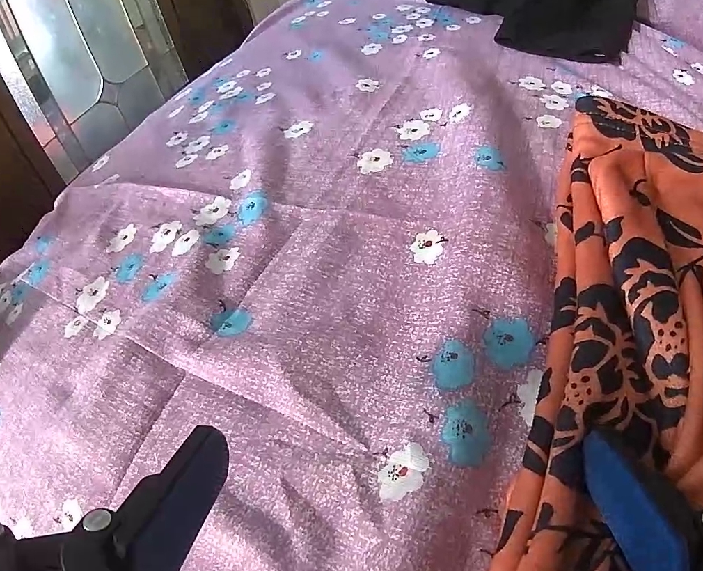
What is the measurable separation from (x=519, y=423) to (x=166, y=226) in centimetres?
23.4

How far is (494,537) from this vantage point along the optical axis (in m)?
0.111

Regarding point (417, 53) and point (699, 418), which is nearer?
point (699, 418)

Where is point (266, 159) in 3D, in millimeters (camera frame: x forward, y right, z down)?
(287, -60, -88)

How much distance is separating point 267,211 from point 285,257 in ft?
0.143

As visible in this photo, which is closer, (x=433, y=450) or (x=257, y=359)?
(x=433, y=450)

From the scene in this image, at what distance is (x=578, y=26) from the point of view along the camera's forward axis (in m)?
0.322

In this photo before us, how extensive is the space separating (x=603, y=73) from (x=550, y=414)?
32.9cm

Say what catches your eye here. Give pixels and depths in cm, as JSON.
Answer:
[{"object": "purple bedsheet", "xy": [298, 275], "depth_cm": 20.1}]

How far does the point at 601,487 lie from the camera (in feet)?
0.269

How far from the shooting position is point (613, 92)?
0.275 meters

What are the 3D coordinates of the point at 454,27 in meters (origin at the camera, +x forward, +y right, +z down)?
(0.389, 0.101, -0.279)

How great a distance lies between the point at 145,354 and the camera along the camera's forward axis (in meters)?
0.188

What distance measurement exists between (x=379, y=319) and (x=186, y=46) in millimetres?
893

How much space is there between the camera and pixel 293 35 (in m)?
0.471

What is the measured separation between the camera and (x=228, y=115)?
0.358 metres

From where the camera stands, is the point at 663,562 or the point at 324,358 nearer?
the point at 663,562

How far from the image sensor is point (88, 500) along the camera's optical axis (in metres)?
0.146
